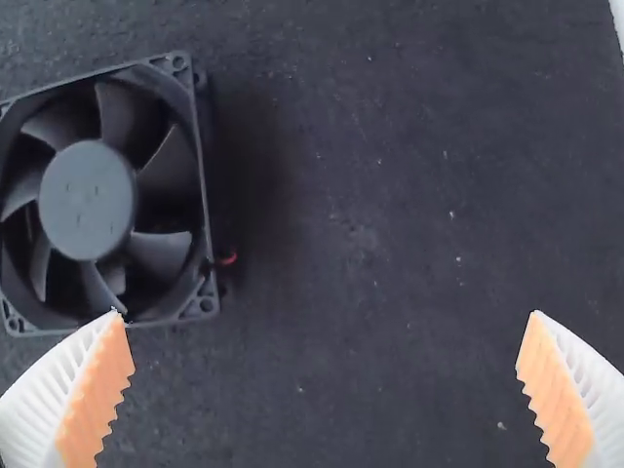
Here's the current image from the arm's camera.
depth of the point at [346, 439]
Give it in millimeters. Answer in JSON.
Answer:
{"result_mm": 217}
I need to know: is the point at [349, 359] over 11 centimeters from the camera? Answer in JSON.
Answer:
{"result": true}
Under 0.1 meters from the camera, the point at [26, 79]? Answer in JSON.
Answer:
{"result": false}
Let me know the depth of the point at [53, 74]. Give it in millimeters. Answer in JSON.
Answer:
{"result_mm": 202}
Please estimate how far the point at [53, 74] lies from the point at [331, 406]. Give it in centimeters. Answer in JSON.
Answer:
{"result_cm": 19.1}
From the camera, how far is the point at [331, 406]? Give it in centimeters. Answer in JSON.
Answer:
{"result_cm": 21.5}
